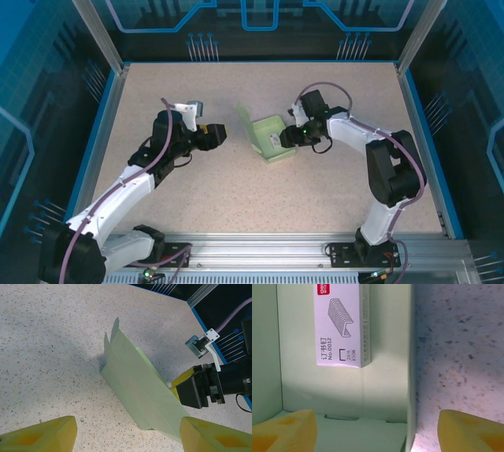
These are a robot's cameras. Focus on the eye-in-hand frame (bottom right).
Aim at the small white staple box at (340,319) image vertical direction - up
the small white staple box at (340,319) distance along gripper axis - 5.4 centimetres
the small white staple box at (340,319) sideways correction - left by 2.0 centimetres
